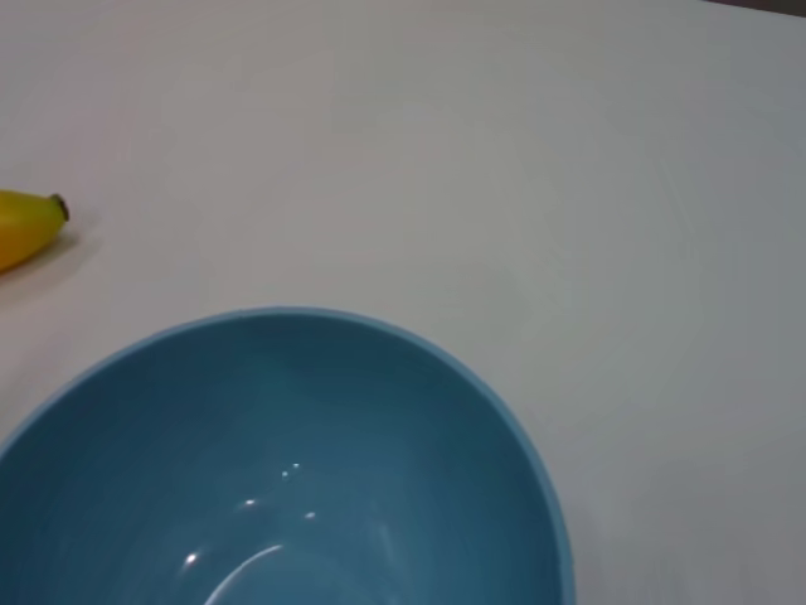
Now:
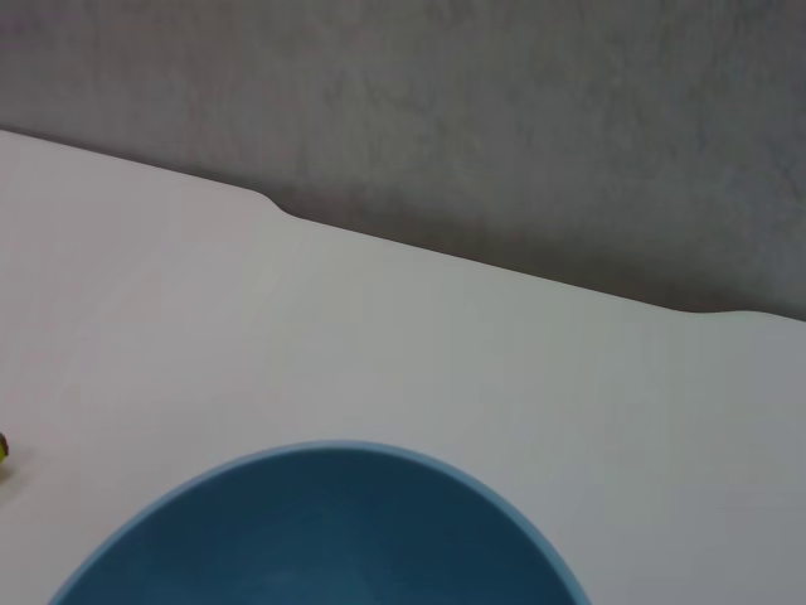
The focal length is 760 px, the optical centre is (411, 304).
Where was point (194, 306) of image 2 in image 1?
[261, 59]
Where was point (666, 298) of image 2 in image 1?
out of view
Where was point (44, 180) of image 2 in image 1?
out of view
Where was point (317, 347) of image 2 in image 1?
[408, 96]
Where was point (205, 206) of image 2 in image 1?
out of view
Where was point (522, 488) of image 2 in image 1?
[667, 238]
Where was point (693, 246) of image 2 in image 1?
out of view
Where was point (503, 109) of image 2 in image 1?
out of view
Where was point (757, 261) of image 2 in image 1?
out of view
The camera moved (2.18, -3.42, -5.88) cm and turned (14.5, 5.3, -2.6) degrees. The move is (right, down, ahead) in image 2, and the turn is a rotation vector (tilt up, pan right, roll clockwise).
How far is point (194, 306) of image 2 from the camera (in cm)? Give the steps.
Match in image 1: (261, 59)
Lens distortion: small
With the camera's turn undone = (261, 59) rotated by (-14.5, -5.3, 2.6) degrees = (202, 249)
Shift in y = 249 - 306 = -57 px
Pixels from centre = 249 - 304 = -55 px
Depth = (focal length * move down - pixels from centre * move ahead) / shift = (760 * (-3.42) - (-55) * (-5.88)) / (-57) = (-2599.2 - 323.4) / (-57) = -2922.6 / (-57) = 51.3 cm
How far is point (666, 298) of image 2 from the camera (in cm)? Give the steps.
Match in image 1: out of view, so can't triangulate
Estimated depth ~ 58.2 cm
